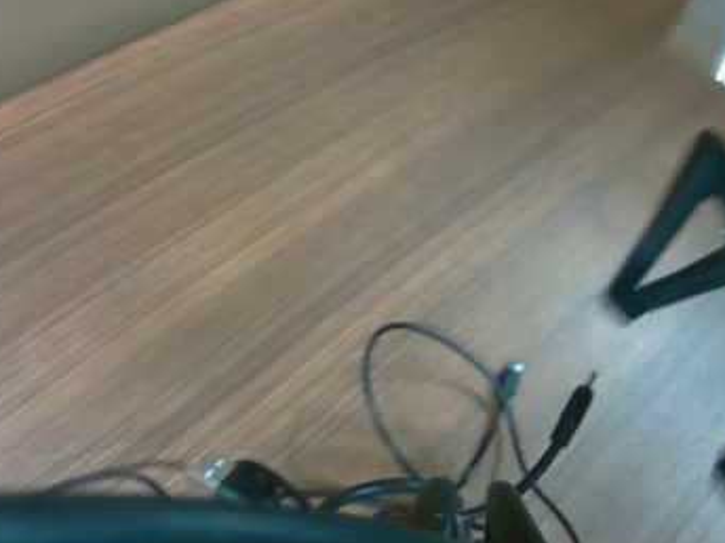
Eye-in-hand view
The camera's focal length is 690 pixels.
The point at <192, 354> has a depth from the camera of 15 in.
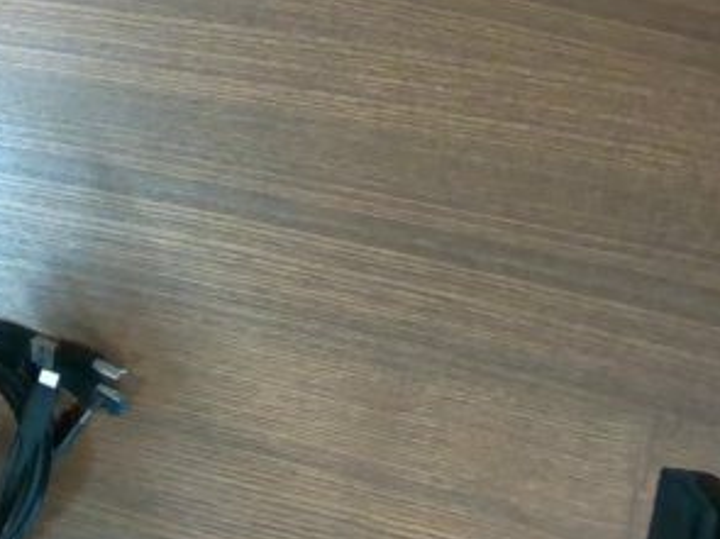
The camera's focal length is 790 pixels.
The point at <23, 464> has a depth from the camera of 13 in.
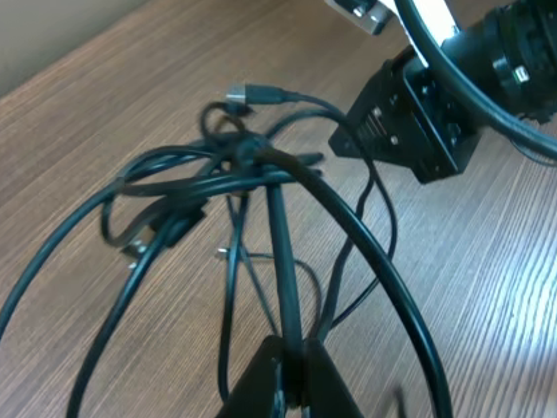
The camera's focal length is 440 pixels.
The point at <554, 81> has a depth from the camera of 8 in.
